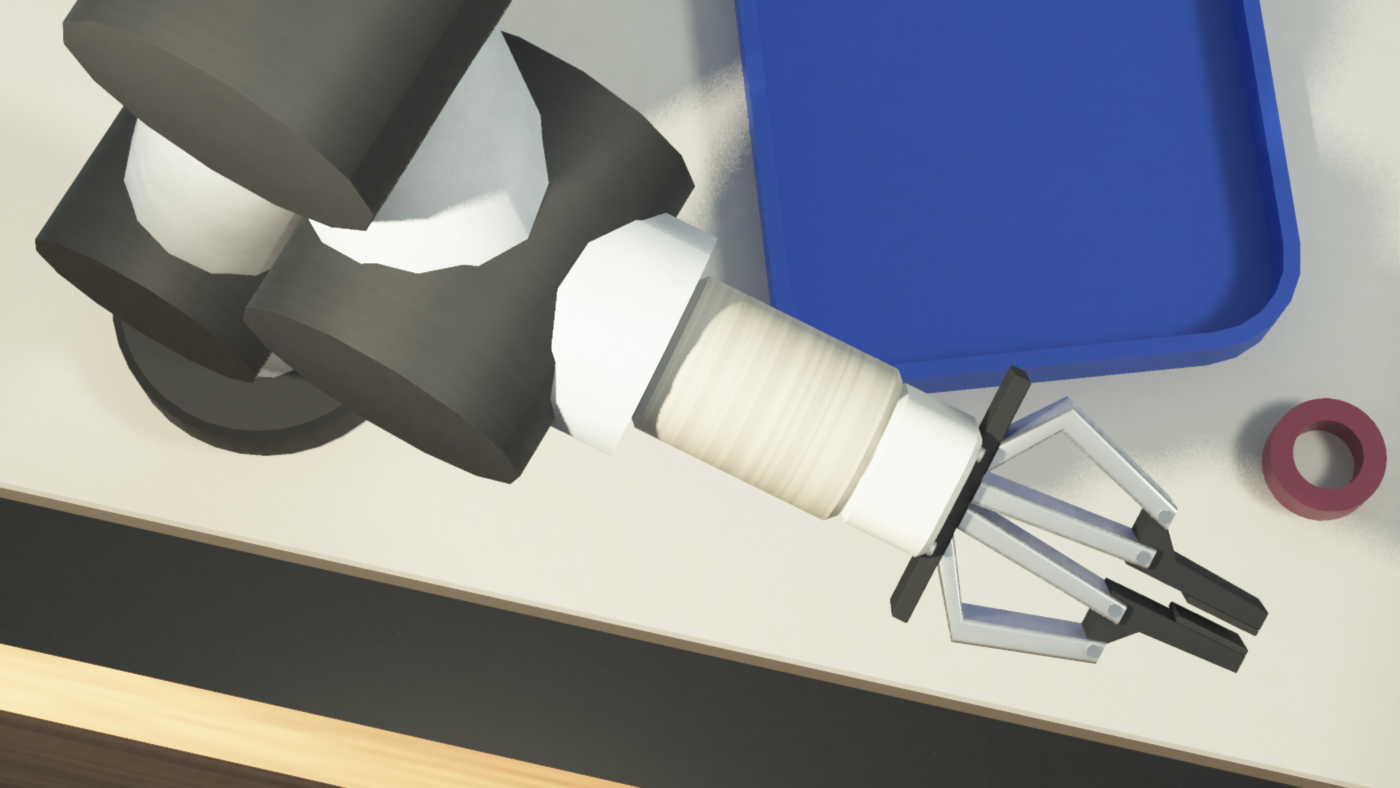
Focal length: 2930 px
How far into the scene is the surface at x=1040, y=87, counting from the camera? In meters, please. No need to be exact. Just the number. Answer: 1.4
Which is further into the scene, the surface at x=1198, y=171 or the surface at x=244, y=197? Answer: surface at x=1198, y=171
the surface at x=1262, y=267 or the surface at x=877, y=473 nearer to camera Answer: surface at x=877, y=473
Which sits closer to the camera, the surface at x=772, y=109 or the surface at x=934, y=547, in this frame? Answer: surface at x=934, y=547
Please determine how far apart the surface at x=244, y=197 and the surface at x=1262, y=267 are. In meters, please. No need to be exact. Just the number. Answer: 0.6
